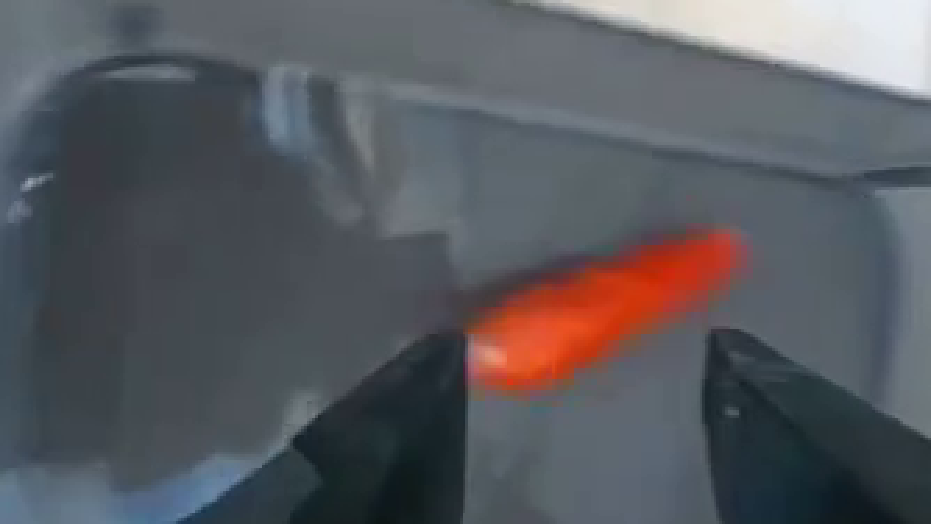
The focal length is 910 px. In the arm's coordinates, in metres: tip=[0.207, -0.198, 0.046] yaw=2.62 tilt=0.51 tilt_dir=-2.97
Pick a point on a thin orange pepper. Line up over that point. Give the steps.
Thin orange pepper: pixel (567, 321)
Going straight down, the gripper lands at: (445, 319)
Error right in the image ≈ 0.020 m
Error up in the image ≈ 0.000 m
Image right, in the arm's axes = (cos(yaw), sin(yaw)) = (cos(2.62), sin(2.62)) = (-0.867, 0.498)
Image up, in the arm's axes = (-sin(yaw), cos(yaw)) = (-0.498, -0.867)
Move = error right × image right + error up × image up = 0.020 × (-0.867, 0.498) + 0.000 × (-0.498, -0.867) = (-0.017, 0.010) m
New position = tip + move = (0.207, -0.198) + (-0.017, 0.010) = (0.190, -0.188) m
Distance to move = √((-0.017)² + 0.010²) = 0.01972 m
Lined up to begin with (within 0.02 m)? 0.01972 < 0.02, so yes
